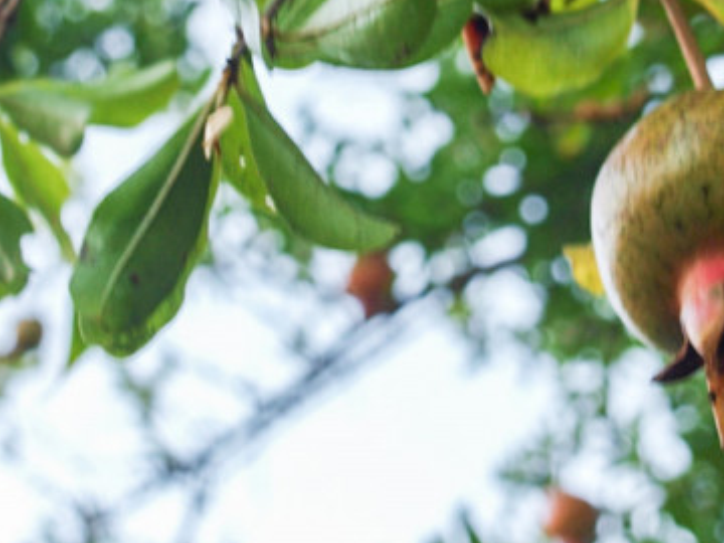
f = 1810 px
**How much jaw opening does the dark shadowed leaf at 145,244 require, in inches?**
0.9 inches

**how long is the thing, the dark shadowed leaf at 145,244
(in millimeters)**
52 millimeters

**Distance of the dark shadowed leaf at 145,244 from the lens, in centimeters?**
36.2 centimeters

